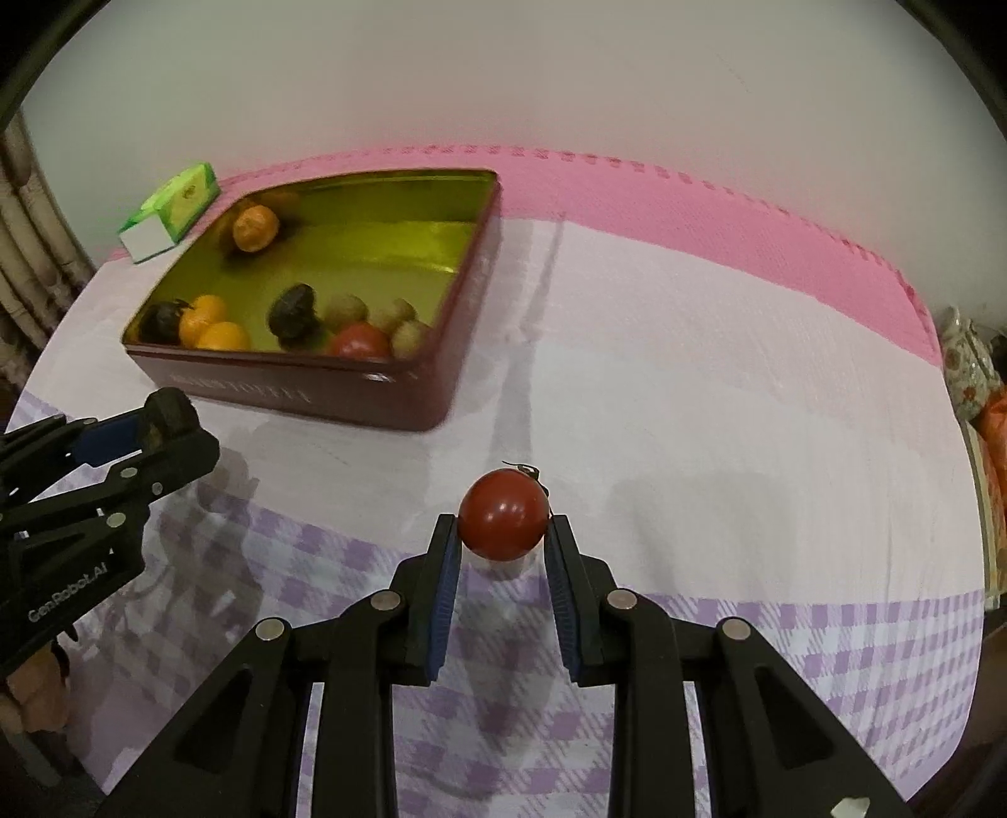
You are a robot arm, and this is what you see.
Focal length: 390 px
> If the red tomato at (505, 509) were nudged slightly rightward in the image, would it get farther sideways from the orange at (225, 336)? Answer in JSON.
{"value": "yes"}
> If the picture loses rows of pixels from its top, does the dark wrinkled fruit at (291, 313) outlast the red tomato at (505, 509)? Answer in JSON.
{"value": "no"}
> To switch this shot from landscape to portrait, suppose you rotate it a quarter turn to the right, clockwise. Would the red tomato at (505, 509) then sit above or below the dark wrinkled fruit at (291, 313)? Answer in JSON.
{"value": "below"}
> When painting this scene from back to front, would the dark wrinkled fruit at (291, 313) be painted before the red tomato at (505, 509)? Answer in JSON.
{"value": "yes"}
